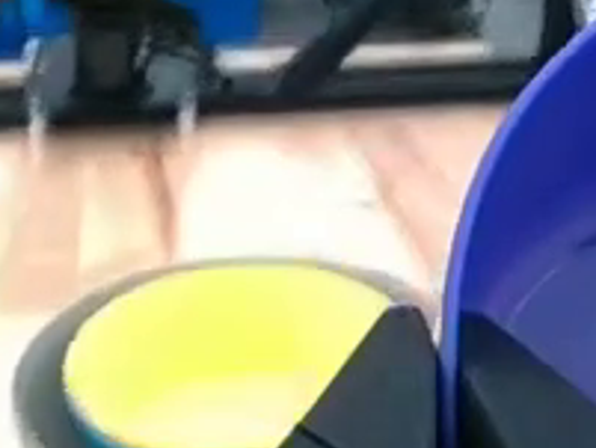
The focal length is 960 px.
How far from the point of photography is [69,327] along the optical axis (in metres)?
0.349

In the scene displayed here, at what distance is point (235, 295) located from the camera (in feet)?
1.260

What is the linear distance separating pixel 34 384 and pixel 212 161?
338mm

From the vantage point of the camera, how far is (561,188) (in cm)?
14.2

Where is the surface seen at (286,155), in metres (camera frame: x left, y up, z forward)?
(0.007, 0.047, 0.654)

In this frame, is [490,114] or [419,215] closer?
[419,215]

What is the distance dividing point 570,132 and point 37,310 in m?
0.378

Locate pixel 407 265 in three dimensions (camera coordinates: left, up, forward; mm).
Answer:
(-59, -22, 510)

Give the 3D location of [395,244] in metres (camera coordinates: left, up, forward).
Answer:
(-0.055, -0.011, 0.532)

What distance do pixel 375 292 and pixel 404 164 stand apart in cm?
27.8

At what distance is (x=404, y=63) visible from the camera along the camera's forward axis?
79.1 cm

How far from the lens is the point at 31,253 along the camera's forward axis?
1.729 feet

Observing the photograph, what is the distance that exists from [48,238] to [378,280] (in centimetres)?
22.9

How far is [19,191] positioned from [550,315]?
1.652 feet

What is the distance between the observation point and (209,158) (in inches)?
25.50

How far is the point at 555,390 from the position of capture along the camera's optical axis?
8.2 cm

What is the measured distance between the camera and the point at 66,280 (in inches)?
19.65

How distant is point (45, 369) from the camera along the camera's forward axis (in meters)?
0.326

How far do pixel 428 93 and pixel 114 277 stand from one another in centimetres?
33.8
